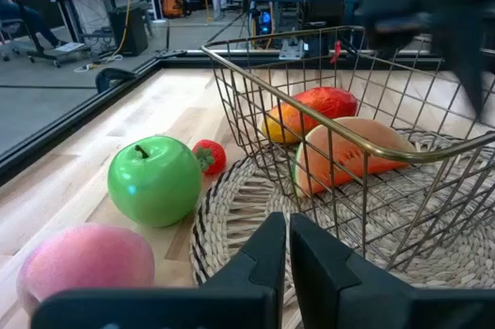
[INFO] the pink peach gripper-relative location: left 10 cm; down 5 cm; forward 4 cm
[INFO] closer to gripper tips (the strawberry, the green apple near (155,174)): the green apple
